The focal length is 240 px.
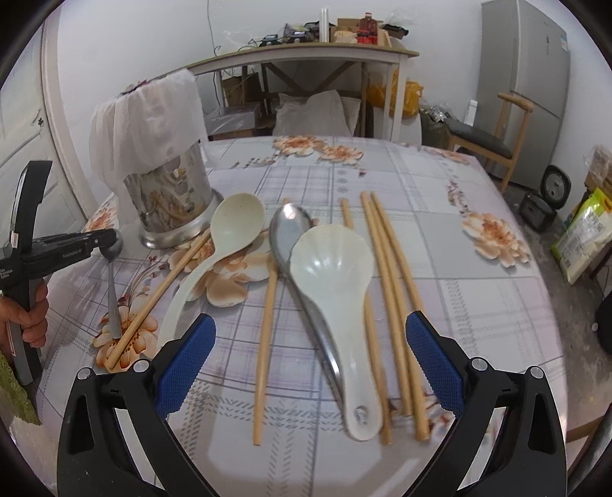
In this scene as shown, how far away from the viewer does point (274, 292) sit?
17.7 cm

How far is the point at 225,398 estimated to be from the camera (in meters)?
0.120

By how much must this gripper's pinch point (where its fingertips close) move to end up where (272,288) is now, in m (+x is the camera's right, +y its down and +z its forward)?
(-0.032, -0.008, 0.049)

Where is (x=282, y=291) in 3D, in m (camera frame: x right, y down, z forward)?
(-0.023, 0.031, 0.181)

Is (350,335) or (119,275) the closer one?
(350,335)

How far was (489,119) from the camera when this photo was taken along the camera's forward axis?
1217 mm

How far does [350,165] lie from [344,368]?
11.30 inches

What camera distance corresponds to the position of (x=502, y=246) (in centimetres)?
20.9

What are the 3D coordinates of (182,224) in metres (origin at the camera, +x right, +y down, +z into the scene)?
(-0.139, -0.028, 0.222)

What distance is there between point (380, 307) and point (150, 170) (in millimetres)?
223

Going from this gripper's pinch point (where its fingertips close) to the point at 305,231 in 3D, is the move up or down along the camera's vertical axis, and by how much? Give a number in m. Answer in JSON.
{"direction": "up", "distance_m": 0.054}

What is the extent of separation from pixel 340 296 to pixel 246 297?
7.3 cm

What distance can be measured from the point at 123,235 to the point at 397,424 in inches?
13.84

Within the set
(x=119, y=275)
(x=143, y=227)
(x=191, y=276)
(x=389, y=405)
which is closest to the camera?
(x=389, y=405)

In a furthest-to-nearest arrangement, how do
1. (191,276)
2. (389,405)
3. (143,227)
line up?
(143,227) → (191,276) → (389,405)

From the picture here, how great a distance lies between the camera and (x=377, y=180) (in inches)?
11.97

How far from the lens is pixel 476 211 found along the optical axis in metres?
0.258

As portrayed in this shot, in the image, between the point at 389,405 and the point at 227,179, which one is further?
the point at 227,179

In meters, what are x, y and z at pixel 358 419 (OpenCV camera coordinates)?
(0.027, 0.099, 0.111)

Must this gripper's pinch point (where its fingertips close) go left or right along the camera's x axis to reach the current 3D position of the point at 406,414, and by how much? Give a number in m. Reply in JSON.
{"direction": "right", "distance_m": 0.056}

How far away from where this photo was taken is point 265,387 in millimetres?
125

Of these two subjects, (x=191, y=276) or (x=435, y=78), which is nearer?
(x=191, y=276)

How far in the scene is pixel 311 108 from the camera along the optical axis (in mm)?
1203

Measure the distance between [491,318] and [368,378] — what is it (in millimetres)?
121

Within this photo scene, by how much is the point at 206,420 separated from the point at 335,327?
4.20 inches

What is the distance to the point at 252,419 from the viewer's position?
111mm

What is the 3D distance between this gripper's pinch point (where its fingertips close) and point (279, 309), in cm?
4.8
